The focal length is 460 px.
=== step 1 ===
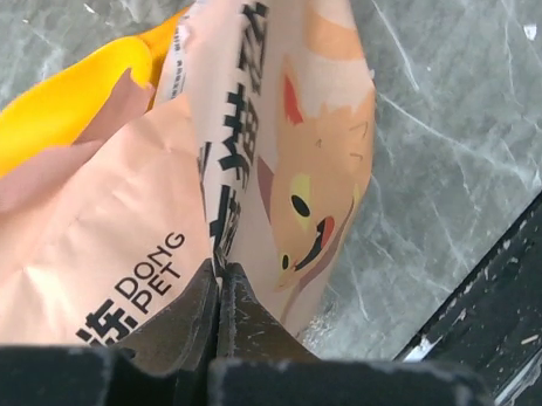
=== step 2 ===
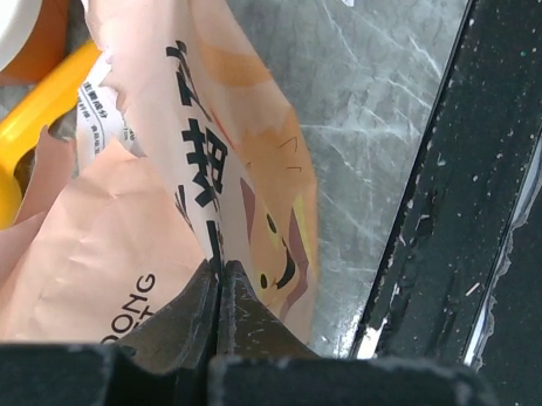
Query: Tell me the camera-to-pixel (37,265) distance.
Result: ~15.3 cm
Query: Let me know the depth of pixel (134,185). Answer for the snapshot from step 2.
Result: ~17.5 cm
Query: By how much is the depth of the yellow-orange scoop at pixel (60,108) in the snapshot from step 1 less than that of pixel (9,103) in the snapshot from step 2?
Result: 5.9 cm
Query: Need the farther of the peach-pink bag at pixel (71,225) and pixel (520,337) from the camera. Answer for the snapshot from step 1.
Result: Pixel (520,337)
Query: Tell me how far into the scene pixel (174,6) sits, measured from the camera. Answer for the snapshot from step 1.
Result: ~31.0 cm
